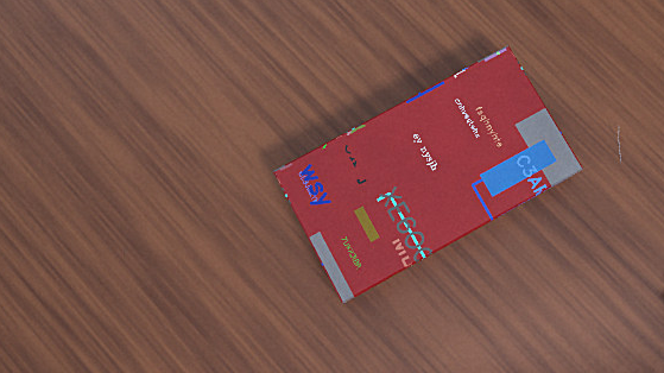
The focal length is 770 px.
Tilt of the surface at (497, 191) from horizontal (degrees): 0 deg
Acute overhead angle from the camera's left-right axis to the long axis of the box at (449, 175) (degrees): 28 deg
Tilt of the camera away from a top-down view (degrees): 9 deg
